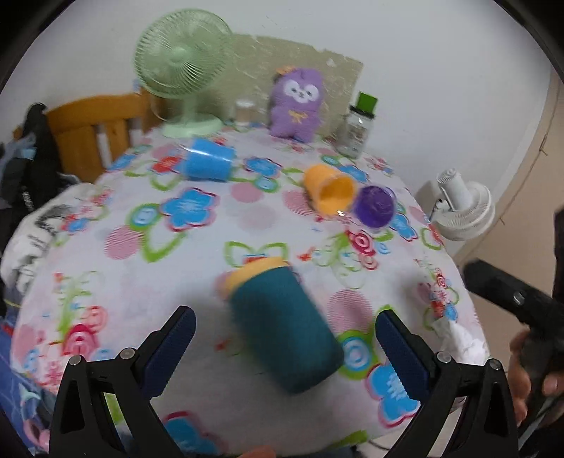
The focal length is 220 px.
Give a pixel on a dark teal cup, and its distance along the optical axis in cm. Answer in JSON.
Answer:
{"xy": [282, 324], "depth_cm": 15.0}

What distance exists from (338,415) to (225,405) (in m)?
0.102

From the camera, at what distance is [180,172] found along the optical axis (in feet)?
1.118

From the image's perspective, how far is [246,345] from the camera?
0.600 feet

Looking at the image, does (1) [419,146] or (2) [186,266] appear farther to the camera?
(1) [419,146]

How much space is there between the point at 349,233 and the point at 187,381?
0.286 m

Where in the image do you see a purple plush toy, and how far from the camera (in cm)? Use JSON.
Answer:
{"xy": [298, 102], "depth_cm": 46.4}

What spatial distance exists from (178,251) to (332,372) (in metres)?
0.205

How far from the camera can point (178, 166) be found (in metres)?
0.350

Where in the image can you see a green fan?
(182, 70)

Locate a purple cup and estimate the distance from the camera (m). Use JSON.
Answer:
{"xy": [375, 206], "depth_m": 0.345}

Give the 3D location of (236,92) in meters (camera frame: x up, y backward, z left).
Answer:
(0.445, -0.508, 0.137)

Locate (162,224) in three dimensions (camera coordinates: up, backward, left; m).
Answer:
(0.027, -0.255, 0.161)

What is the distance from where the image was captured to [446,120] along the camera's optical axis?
1.778 ft

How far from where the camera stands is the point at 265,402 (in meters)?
0.150

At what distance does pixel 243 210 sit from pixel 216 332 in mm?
177

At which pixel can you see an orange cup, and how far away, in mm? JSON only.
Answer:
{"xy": [330, 194], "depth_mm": 358}

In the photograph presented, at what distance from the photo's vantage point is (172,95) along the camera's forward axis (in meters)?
0.341

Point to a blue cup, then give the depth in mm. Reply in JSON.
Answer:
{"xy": [208, 164], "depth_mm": 300}

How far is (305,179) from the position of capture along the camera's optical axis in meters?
0.349

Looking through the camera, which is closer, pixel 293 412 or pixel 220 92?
pixel 293 412

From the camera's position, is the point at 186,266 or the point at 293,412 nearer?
the point at 293,412

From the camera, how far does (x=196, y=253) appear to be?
0.238 m
